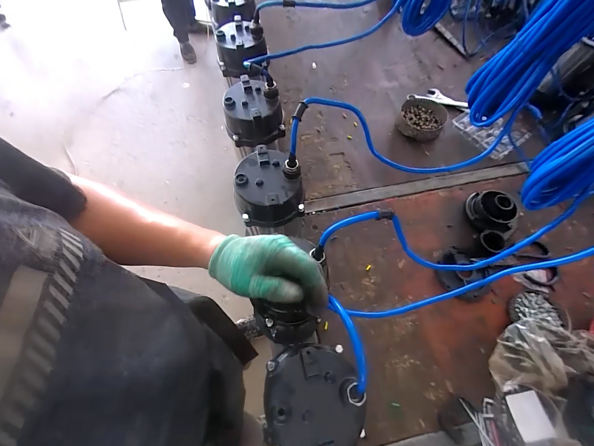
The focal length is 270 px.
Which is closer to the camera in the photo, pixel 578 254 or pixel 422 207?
pixel 578 254

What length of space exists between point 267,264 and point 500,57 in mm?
412

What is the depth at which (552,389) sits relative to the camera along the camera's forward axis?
49.6cm

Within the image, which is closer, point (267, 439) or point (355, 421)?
point (355, 421)

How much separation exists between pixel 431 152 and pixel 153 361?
831 mm

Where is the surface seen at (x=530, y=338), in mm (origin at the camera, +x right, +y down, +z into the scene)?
(441, 218, 519)

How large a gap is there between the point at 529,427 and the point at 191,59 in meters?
2.612

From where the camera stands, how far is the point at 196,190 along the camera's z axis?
5.774 ft

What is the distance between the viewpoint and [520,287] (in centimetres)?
59.7

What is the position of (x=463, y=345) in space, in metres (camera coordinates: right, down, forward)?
(0.339, 0.249, 0.560)

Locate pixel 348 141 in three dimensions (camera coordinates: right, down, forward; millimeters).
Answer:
(149, -237, 798)

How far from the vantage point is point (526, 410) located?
50.0 cm

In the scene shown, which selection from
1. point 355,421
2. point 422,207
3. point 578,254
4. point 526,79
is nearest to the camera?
point 355,421

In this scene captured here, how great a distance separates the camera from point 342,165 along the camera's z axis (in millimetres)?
752

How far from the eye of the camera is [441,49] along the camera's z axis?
3.318 ft

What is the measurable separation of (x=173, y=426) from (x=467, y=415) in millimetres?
525

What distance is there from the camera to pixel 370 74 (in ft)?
3.023

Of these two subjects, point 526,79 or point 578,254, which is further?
point 526,79

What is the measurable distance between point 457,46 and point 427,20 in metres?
0.625

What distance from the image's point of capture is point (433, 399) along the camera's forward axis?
52.0cm

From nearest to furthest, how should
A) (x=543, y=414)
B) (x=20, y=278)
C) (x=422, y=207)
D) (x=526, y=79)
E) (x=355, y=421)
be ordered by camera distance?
(x=20, y=278) → (x=355, y=421) → (x=526, y=79) → (x=543, y=414) → (x=422, y=207)

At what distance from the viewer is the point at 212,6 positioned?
67.7 cm

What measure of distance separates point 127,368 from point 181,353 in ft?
0.267
